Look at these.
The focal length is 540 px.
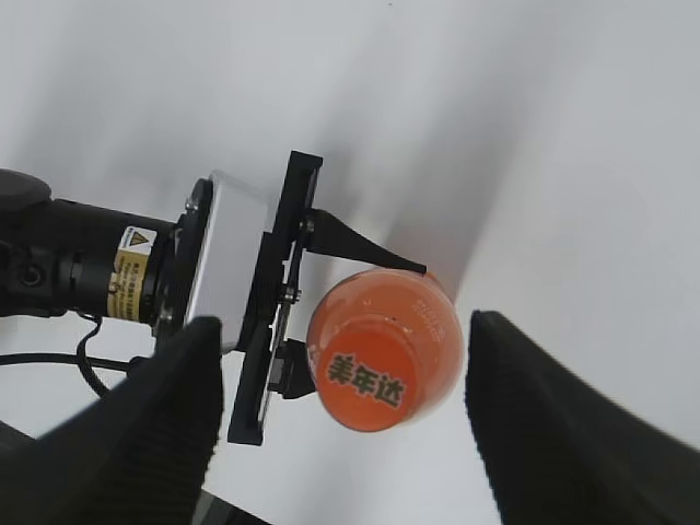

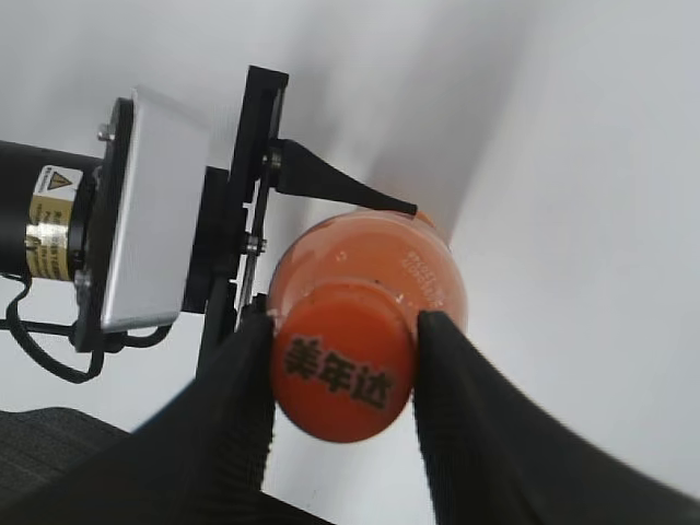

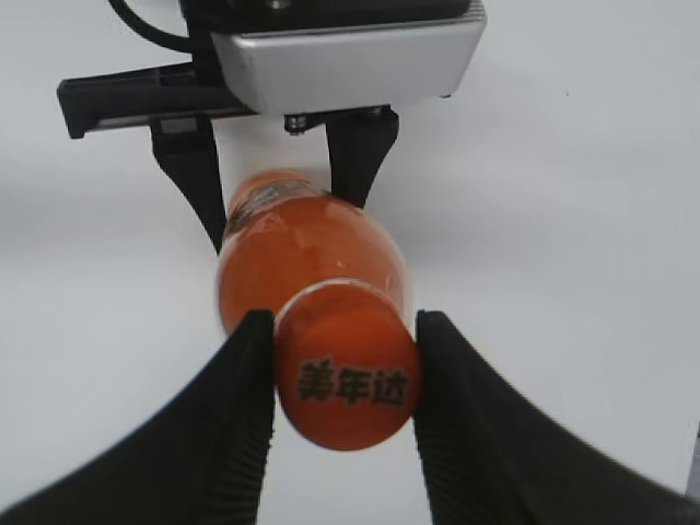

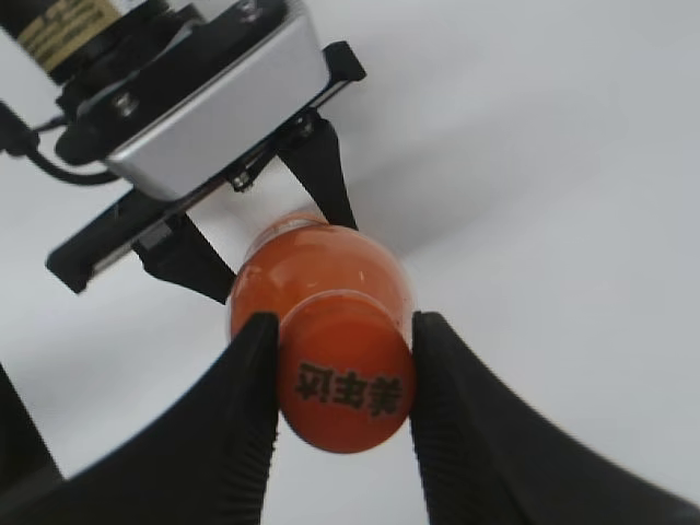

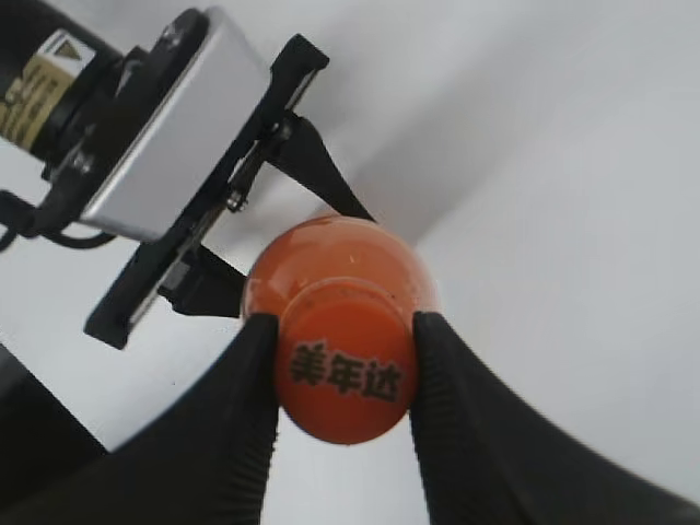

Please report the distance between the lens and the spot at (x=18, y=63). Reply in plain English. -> Roughly 19 centimetres.
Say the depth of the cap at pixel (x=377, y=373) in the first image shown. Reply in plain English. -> It's about 15 centimetres away.
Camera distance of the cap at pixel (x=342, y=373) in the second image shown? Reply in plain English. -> 10 centimetres from the camera.
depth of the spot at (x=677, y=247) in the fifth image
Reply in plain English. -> 35 centimetres, roughly.
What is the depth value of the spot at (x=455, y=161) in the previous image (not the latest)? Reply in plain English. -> I'd estimate 35 centimetres.
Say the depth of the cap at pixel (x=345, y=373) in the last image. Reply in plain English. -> Maybe 10 centimetres.
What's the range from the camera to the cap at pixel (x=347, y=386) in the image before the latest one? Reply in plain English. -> The camera is 10 centimetres from the cap at pixel (x=347, y=386) in the image before the latest one.
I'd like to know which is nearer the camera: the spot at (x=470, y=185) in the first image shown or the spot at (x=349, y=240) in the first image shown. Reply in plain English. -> Pretty sure it's the spot at (x=349, y=240) in the first image shown.
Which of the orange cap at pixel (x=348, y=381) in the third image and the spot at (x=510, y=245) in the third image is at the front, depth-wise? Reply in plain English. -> Should be the orange cap at pixel (x=348, y=381) in the third image.
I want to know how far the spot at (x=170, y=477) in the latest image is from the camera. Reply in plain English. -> That's 6 centimetres.
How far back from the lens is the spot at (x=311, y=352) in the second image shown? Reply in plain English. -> Depth: 10 centimetres.
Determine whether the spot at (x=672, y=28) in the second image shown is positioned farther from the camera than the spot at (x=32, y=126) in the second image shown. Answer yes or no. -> no
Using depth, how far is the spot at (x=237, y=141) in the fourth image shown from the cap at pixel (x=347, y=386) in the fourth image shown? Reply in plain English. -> About 9 centimetres.
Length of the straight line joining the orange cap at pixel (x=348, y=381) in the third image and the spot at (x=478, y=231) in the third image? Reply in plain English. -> Roughly 28 centimetres in a straight line.
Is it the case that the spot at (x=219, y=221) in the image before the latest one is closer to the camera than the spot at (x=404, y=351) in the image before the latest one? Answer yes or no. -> no
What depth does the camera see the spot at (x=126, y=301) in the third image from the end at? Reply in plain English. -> That's 32 centimetres.
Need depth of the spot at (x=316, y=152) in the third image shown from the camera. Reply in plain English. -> Around 33 centimetres.
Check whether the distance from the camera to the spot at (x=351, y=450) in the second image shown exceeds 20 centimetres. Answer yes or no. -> yes
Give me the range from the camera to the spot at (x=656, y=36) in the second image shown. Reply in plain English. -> Depth: 30 centimetres.
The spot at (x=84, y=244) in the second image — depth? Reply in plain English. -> The depth is 21 centimetres.
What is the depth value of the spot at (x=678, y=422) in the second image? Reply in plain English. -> Around 32 centimetres.
